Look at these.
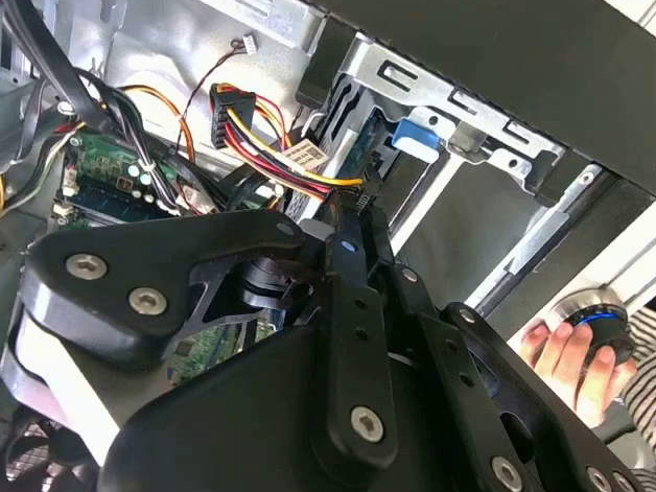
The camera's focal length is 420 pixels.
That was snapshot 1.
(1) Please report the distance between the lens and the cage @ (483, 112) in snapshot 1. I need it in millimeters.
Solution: 132
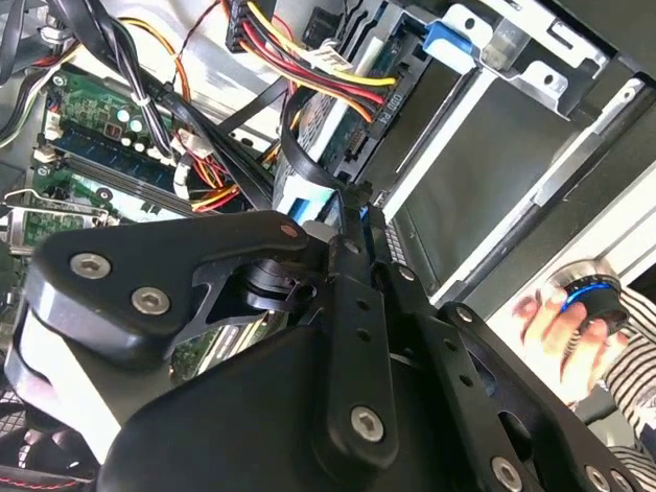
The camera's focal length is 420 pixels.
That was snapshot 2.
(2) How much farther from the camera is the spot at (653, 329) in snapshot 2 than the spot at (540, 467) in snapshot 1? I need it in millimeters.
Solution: 599
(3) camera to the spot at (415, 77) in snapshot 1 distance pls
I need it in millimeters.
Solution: 124
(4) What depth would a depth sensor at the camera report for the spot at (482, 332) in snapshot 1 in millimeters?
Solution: 113
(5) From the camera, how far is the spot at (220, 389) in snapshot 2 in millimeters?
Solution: 66
